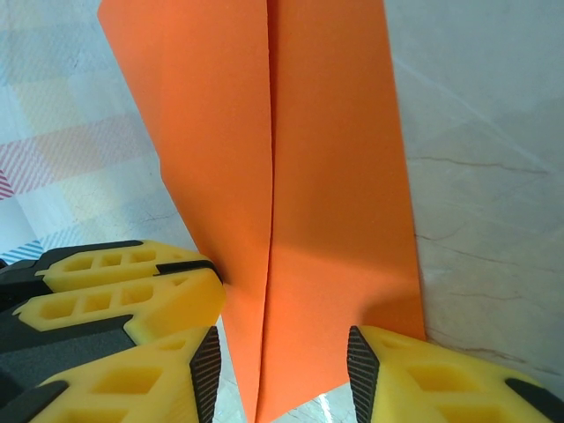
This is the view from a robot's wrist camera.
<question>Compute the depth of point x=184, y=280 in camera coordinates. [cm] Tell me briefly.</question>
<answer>Along the camera's viewing axis, point x=184, y=280 is 13 cm out.</answer>
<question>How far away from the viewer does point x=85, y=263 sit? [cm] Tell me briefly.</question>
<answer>The scene depth at point x=85, y=263 is 14 cm.</answer>
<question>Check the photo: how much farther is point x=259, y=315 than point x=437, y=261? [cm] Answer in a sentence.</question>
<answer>From the viewpoint, point x=259, y=315 is farther than point x=437, y=261 by approximately 6 cm.</answer>
